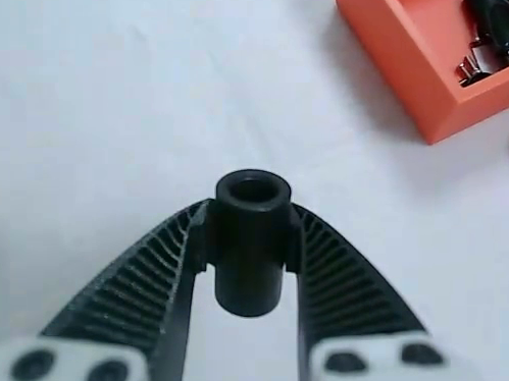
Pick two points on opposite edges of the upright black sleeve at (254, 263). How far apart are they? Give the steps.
Actual size ≈ 4.3 cm
Endpoints: (254, 169), (254, 316)
Size in the image = 316 - 169 = 147 px
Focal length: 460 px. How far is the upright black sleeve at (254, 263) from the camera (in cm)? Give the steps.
Distance from the camera = focal length * actual size / size in the image = 460 * 4.3 / 147 = 13.5 cm
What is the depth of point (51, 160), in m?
0.254
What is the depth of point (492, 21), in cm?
24.0
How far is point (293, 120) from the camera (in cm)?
24.6
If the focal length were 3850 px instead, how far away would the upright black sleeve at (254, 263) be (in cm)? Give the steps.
Distance from the camera = focal length * actual size / size in the image = 3850 * 4.3 / 147 = 112.6 cm
